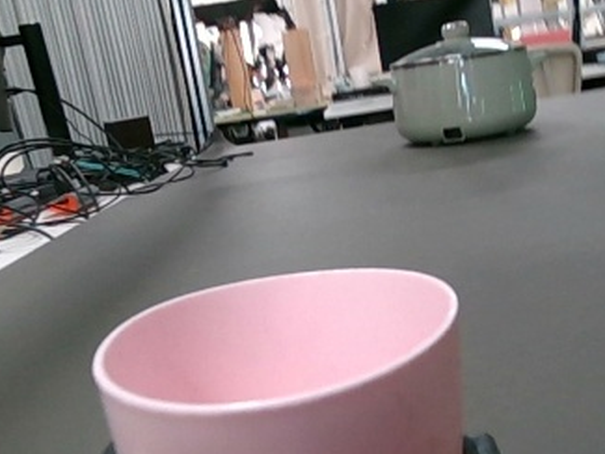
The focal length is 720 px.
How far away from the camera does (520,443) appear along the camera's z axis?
0.906ft

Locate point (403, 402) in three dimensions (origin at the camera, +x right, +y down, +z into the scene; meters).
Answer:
(0.016, 0.028, 0.113)

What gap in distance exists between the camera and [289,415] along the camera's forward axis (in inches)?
4.19

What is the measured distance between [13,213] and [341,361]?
1164 mm

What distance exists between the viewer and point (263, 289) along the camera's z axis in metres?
0.17

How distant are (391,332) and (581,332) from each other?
24.6cm

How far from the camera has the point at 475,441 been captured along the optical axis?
0.483ft

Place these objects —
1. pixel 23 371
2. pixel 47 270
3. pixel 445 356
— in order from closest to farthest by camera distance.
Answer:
pixel 445 356, pixel 23 371, pixel 47 270

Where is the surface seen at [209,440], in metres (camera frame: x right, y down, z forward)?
(-0.014, 0.032, 0.109)

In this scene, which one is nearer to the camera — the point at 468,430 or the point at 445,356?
the point at 445,356

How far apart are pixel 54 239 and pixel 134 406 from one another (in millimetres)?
873

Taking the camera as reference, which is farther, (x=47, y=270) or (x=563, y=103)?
(x=563, y=103)

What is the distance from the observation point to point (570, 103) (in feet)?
5.01

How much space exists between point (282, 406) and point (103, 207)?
44.86 inches

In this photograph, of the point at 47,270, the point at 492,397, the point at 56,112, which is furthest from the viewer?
the point at 56,112

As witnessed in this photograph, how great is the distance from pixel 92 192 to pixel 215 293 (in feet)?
3.73

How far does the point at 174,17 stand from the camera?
176.2 cm

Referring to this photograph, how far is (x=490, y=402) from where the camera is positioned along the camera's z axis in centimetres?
31.2

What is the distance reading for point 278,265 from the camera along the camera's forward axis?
614 millimetres

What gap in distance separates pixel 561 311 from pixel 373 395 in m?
0.32

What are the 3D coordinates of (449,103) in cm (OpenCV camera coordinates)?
(23.7, -19.9, 114.6)

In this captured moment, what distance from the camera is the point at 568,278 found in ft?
1.48

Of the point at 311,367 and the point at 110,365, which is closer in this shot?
the point at 110,365
